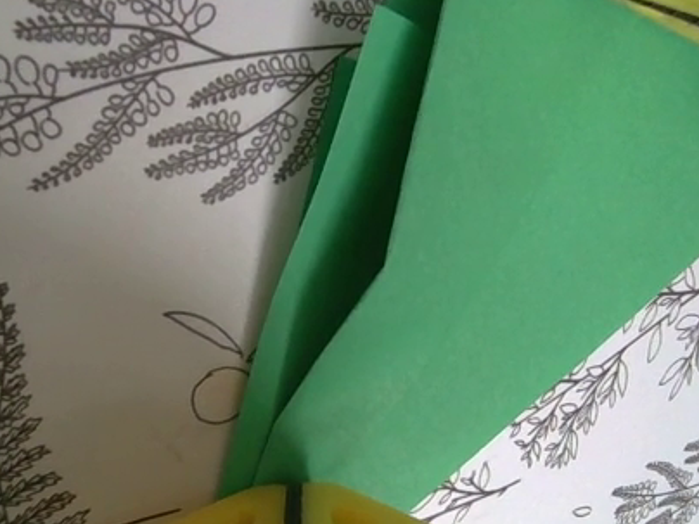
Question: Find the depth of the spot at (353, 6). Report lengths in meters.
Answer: Roughly 0.082 meters from the viewpoint.

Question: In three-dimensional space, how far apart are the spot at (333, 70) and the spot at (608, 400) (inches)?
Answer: Around 3.3 inches.

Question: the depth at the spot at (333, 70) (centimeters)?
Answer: That's 8.3 centimeters.

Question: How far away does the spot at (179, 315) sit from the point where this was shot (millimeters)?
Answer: It's roughly 79 millimeters from the lens.

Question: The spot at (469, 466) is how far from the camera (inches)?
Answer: It's about 4.4 inches away.

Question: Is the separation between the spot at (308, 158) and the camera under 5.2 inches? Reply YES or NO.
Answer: YES

